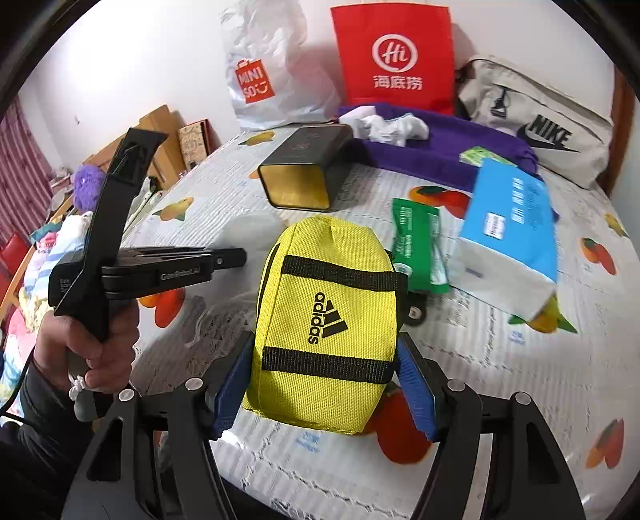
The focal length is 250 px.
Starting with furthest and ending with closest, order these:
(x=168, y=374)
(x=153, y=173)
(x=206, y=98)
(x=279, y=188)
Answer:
(x=153, y=173) → (x=206, y=98) → (x=279, y=188) → (x=168, y=374)

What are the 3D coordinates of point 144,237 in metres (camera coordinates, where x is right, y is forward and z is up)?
(-0.284, 0.308, 0.054)

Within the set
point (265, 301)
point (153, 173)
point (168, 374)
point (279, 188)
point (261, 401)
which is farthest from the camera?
point (153, 173)

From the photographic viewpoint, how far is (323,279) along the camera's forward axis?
12.1 centimetres

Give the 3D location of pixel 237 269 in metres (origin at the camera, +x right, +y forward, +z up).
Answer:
(-0.086, 0.231, 0.002)

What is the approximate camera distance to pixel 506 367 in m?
0.14

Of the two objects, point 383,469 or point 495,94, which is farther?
point 495,94

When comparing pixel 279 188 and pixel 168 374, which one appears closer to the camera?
pixel 168 374

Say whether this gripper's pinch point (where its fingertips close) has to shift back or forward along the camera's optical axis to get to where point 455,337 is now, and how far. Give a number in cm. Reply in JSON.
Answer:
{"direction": "forward", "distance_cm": 3.2}

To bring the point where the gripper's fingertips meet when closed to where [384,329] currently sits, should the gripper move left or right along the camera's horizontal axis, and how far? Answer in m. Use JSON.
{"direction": "right", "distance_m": 0.027}

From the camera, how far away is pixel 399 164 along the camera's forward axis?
0.29 m

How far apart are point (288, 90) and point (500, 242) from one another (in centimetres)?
45.9

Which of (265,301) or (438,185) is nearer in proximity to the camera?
(265,301)

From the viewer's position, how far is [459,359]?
151 mm

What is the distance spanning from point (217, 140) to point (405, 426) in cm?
97.8

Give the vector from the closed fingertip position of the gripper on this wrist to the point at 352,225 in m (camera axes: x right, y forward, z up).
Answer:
(0.015, 0.013, 0.064)

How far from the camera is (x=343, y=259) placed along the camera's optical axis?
0.425 ft

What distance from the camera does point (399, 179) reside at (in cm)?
29.3

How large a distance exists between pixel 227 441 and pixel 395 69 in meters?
0.59

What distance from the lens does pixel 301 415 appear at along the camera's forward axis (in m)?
0.09

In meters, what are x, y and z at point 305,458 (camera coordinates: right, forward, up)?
(-0.013, 0.126, -0.121)

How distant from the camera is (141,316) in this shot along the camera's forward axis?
21.8 centimetres

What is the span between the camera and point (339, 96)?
0.45 meters

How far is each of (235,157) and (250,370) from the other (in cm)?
44.3

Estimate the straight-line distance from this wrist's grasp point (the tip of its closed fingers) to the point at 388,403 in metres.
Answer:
0.07

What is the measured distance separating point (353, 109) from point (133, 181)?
16.97 inches

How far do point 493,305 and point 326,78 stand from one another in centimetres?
51.3
